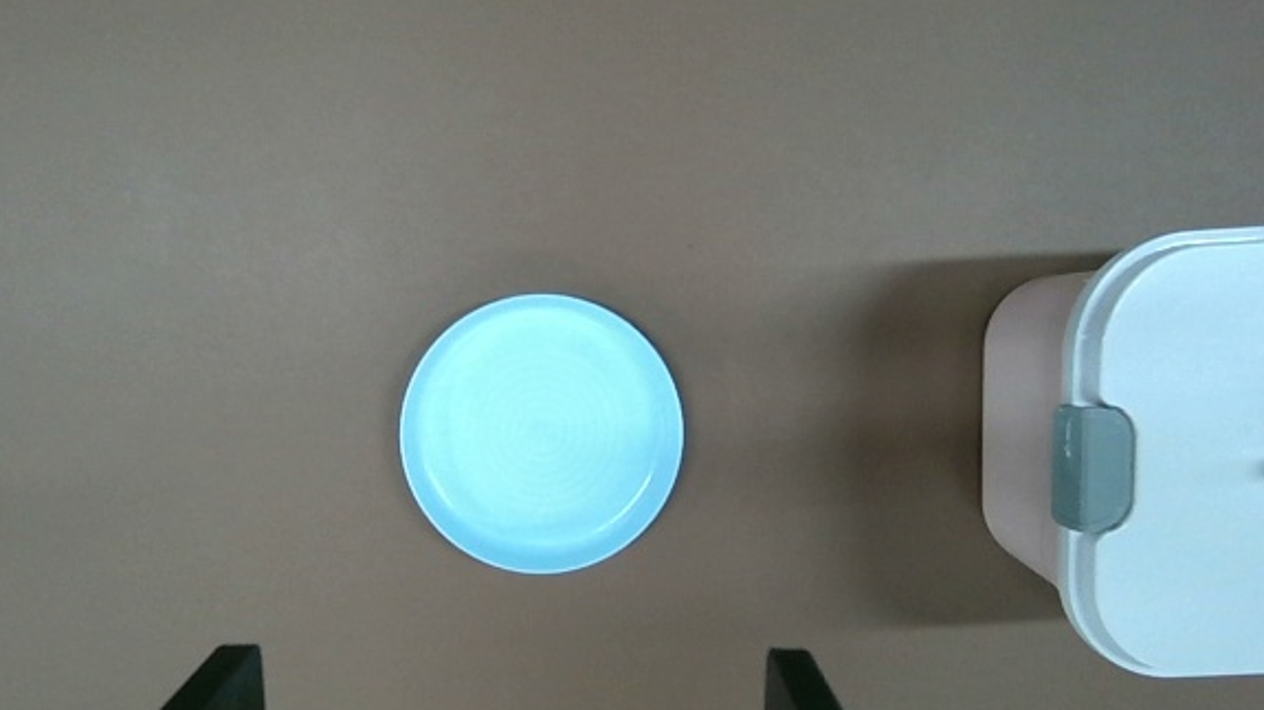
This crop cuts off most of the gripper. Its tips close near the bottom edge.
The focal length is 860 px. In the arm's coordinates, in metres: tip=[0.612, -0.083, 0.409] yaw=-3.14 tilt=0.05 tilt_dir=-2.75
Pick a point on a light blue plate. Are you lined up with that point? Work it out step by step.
Light blue plate: at (544, 409)
Spot straight below the gripper: (526, 425)
Offset right in the picture ≈ 0.011 m
Offset up in the picture ≈ 0.010 m
Picture right, in the arm's axes = (cos(yaw), sin(yaw)) = (cos(-3.14), sin(-3.14)) = (-1.000, -0.002)
Picture up, in the arm's axes = (-sin(yaw), cos(yaw)) = (0.002, -1.000)
Move = offset right × picture right + offset up × picture up = 0.011 × (-1.000, -0.002) + 0.010 × (0.002, -1.000) = (-0.011, -0.010) m
Target = tip + move = (0.612, -0.083) + (-0.011, -0.010) = (0.601, -0.093) m
Distance to move = √((-0.011)² + (-0.010)²) = 0.015 m
Lined up (within 0.02 m)? 0.015 < 0.02, so yes
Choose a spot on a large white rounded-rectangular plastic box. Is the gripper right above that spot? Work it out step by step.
Large white rounded-rectangular plastic box: at (1124, 370)
Spot straight below the gripper: (526, 425)
Offset right in the picture ≈ 0.303 m
Offset up in the picture ≈ 0.041 m
Picture right, in the arm's axes = (cos(yaw), sin(yaw)) = (cos(-3.14), sin(-3.14)) = (-1.000, -0.002)
Picture up, in the arm's axes = (-sin(yaw), cos(yaw)) = (0.002, -1.000)
Move = offset right × picture right + offset up × picture up = 0.303 × (-1.000, -0.002) + 0.041 × (0.002, -1.000) = (-0.303, -0.042) m
Target = tip + move = (0.612, -0.083) + (-0.303, -0.042) = (0.309, -0.125) m
Distance to move = √((-0.303)² + (-0.042)²) = 0.306 m
Lined up (within 0.02 m)? 0.306 ≥ 0.02, so no
